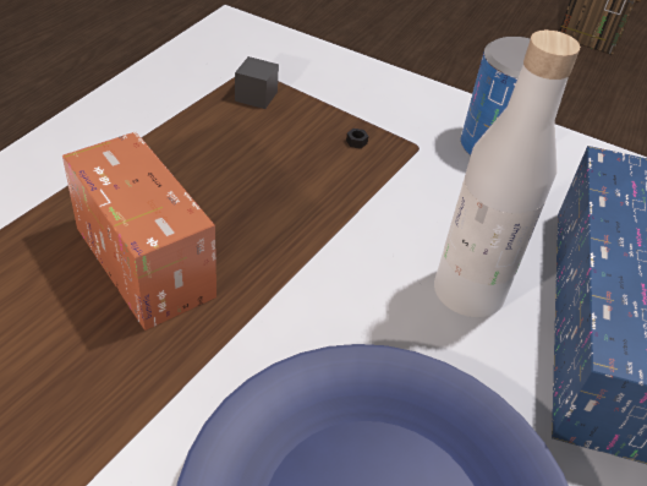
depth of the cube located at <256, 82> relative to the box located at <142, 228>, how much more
The cube located at <256, 82> is farther by 233 mm.
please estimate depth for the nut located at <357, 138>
718 mm from the camera.
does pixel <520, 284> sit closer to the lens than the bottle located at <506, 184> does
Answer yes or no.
no
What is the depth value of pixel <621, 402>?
Looks like 465 mm.
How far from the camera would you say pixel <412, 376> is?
518 mm or so.
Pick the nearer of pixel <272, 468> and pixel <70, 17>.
It's pixel <272, 468>.
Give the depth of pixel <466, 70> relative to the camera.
Somewhere near 2270 mm.
